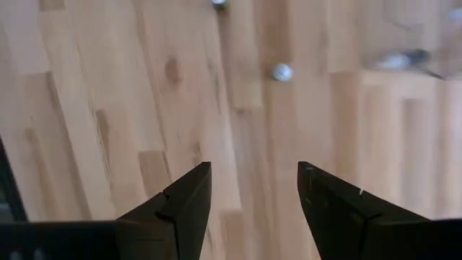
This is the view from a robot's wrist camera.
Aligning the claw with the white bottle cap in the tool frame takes 4.3cm to the right and 2.8cm up.
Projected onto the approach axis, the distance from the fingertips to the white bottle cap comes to 16.2cm.
